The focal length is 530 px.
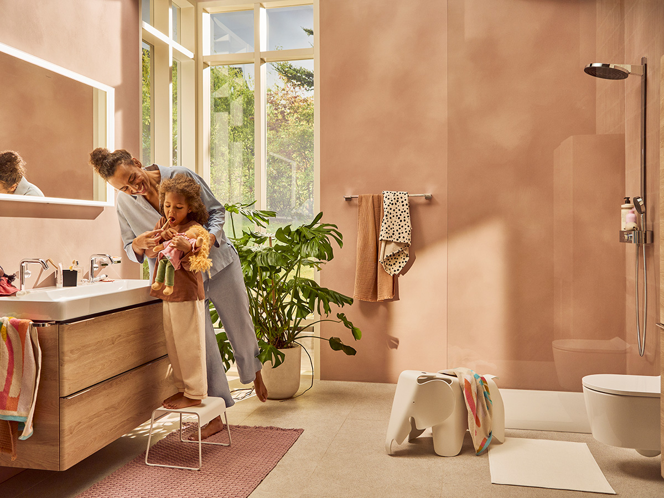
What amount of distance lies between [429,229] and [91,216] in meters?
1.94

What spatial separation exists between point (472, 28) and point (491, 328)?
1.45 m

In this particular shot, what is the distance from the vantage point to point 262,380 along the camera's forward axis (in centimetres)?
273

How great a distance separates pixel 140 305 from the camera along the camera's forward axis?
7.11ft

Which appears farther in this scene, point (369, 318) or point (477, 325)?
point (369, 318)

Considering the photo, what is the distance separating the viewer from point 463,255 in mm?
2609

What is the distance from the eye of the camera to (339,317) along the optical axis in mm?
3113

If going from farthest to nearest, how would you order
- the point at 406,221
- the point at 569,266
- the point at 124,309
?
the point at 406,221 > the point at 569,266 > the point at 124,309

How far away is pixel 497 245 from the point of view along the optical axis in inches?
100

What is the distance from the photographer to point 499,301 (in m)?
2.54

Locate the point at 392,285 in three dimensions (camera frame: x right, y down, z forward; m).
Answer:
(0.38, 0.23, 3.30)

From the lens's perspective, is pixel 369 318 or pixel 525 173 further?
pixel 369 318

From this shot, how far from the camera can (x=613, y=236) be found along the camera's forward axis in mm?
2395

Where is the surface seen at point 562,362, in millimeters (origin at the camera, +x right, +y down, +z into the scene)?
(1090, 538, 2512)

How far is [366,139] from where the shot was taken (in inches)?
135

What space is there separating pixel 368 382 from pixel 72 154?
7.14 ft

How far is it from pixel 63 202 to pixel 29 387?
39.6 inches

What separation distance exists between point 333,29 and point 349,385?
2305 millimetres

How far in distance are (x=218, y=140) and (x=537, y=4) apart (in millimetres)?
2248

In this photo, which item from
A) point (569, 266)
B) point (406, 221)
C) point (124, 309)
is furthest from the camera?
point (406, 221)

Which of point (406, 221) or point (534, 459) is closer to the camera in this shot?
point (534, 459)

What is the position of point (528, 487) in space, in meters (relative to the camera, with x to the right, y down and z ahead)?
(0.74, 0.90, 2.01)

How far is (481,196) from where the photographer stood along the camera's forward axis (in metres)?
2.58
